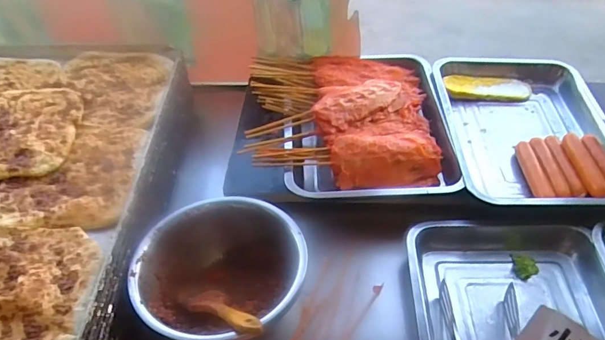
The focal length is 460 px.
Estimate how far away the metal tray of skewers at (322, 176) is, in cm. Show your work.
Edge pixels: (239, 123), (446, 123)
True size: about 33.1 cm
Size in pixels = 446 - 239 = 207 px
Distance = focal length * true size / size in pixels = 460 * 33.1 / 207 = 73.6 cm
